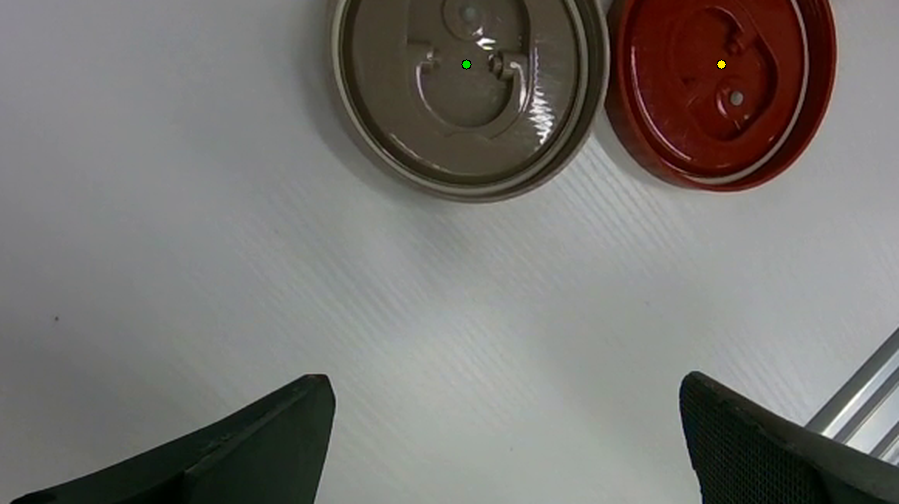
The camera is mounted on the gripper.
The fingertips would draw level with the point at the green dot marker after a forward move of 16cm.
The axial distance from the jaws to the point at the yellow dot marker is 19cm.
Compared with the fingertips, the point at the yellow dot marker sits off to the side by 10cm to the right.
